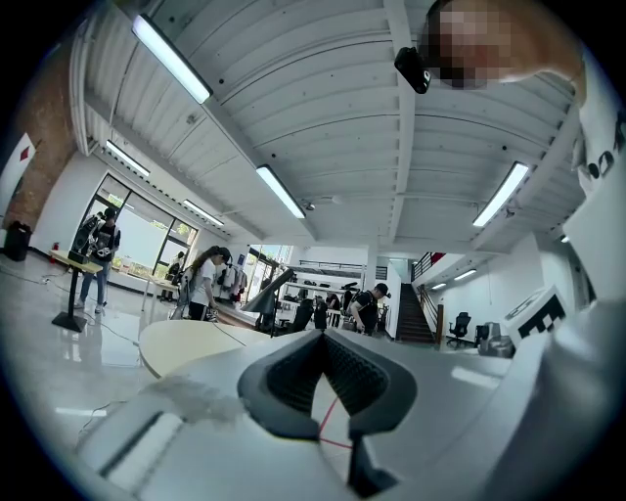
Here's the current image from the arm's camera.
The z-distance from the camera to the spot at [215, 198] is 252.4 cm.
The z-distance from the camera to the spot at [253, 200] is 248.2 cm.
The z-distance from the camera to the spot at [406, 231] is 252.6 cm.
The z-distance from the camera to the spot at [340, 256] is 503.0 cm.
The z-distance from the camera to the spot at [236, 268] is 437.1 cm.
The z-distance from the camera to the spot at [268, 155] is 154.7 cm.
